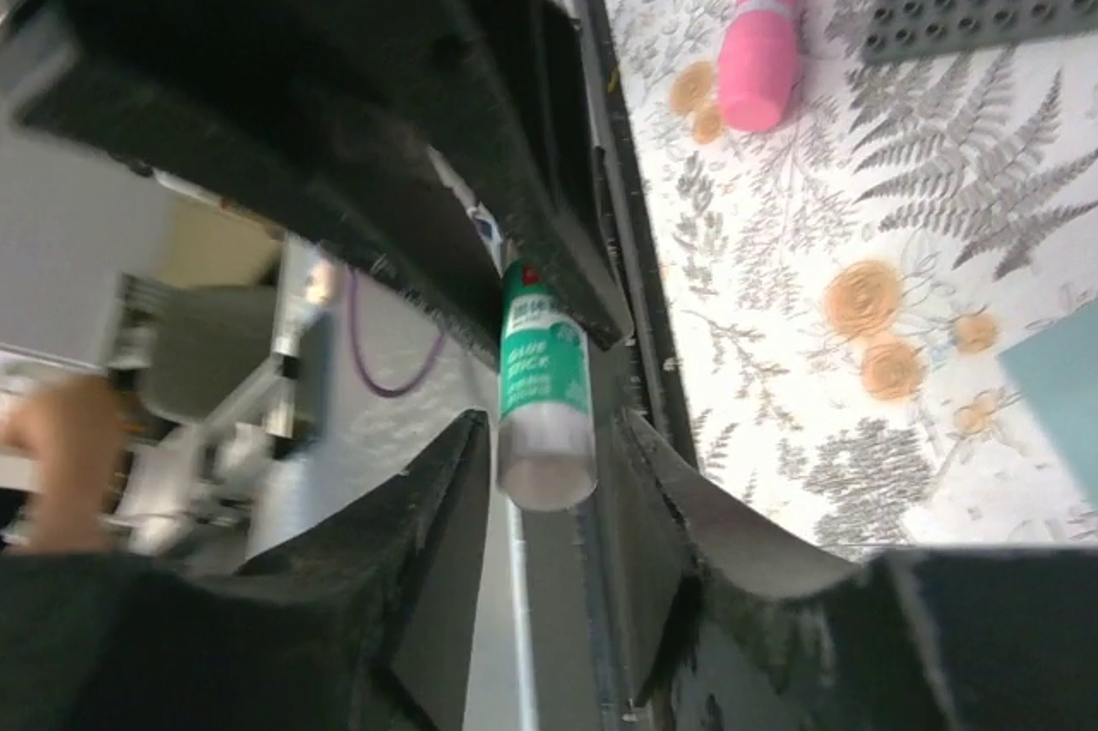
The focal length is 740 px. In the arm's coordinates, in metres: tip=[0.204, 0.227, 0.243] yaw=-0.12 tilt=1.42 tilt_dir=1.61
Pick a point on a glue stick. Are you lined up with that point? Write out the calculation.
Glue stick: pixel (543, 433)
Spot straight below the gripper: (549, 421)
Gap right in the picture ≈ 0.005 m
Gap up in the picture ≈ -0.005 m
Picture right, in the arm's axes = (cos(yaw), sin(yaw)) = (cos(-0.12), sin(-0.12)) = (0.993, -0.120)
Picture up, in the arm's axes = (-sin(yaw), cos(yaw)) = (0.120, 0.993)
Move = gap right · picture right + gap up · picture up = 0.005 · (0.993, -0.120) + (-0.005) · (0.120, 0.993) = (0.004, -0.006) m
Goal = tip + move = (0.204, 0.227) + (0.004, -0.006) = (0.208, 0.221) m
Distance to move = √(0.004² + (-0.006)²) = 0.007 m
Lined up (within 0.02 m)? 0.007 < 0.02, so yes
